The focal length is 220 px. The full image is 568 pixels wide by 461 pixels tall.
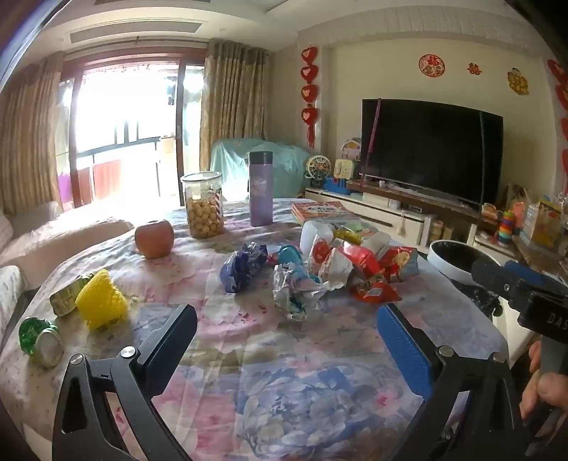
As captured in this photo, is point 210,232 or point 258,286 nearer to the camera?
point 258,286

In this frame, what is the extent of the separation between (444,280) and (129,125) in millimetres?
3794

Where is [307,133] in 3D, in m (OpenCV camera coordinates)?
(0.219, -1.156, 2.092)

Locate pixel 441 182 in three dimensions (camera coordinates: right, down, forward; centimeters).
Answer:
(112.0, -45.1, 125.7)

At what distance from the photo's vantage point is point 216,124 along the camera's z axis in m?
2.091

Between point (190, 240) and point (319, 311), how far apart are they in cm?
35.0

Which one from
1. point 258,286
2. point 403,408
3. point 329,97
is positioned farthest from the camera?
point 329,97

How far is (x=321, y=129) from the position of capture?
6.477ft

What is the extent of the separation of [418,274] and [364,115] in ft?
5.430

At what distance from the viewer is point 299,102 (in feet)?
6.618

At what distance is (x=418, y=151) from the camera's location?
1.310 meters

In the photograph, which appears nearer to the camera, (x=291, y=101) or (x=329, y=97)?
(x=329, y=97)

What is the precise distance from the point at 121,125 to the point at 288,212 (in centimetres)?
334.7

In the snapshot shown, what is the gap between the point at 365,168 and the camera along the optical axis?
167.4 centimetres

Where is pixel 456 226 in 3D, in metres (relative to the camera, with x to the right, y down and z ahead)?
(1.261, -0.136, 1.270)

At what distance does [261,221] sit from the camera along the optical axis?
56.3cm

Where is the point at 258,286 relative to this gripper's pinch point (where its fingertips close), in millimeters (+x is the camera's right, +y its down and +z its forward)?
(-42, 30, 200)

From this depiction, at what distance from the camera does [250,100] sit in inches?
88.46

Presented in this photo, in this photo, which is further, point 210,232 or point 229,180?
point 229,180

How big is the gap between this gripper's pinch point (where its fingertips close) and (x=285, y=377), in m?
0.115

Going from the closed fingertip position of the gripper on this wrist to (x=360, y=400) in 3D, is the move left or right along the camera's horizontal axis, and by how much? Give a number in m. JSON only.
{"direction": "right", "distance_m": 0.069}

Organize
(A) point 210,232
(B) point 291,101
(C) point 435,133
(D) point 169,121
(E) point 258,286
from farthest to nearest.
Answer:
(D) point 169,121, (B) point 291,101, (C) point 435,133, (A) point 210,232, (E) point 258,286

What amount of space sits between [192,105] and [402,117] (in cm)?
242.9

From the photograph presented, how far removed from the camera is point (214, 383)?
0.177 m

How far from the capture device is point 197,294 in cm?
30.5

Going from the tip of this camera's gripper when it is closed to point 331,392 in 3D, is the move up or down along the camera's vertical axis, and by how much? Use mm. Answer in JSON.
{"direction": "down", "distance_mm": 106}

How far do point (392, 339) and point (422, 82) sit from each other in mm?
2030
